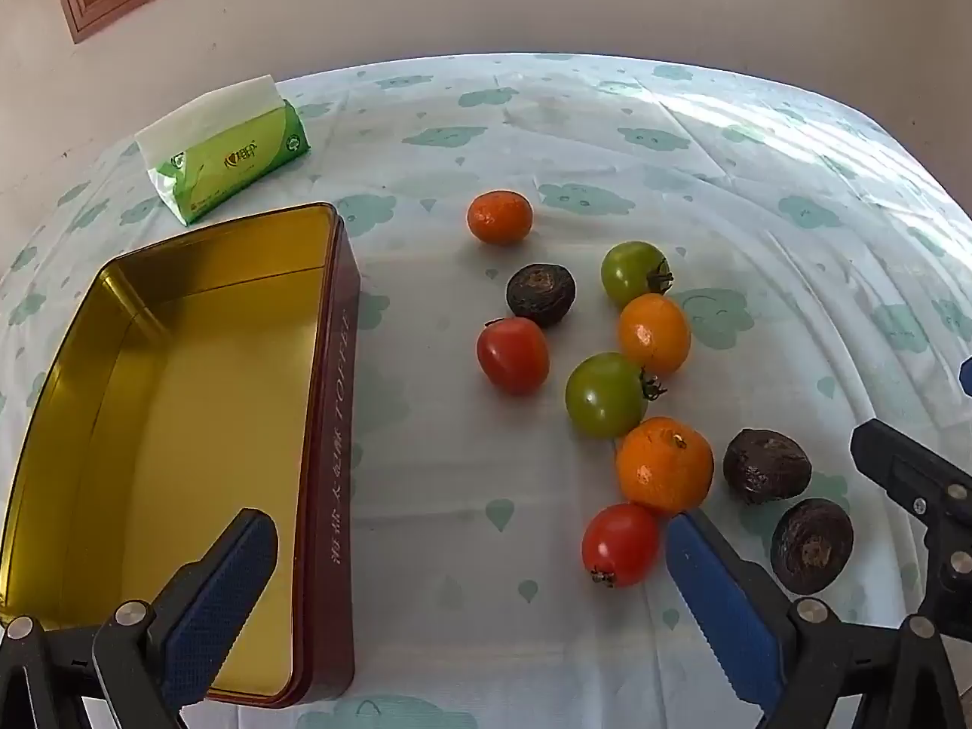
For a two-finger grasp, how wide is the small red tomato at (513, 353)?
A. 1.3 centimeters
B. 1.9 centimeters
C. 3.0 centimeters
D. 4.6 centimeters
C
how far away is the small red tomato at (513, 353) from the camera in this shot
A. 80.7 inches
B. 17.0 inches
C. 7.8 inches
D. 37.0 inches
C
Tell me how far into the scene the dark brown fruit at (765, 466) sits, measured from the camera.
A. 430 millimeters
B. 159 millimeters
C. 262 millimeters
B
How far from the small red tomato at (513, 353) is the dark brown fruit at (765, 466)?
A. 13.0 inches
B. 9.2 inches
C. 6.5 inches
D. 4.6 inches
D
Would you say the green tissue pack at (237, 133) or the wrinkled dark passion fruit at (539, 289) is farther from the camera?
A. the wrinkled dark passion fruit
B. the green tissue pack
B
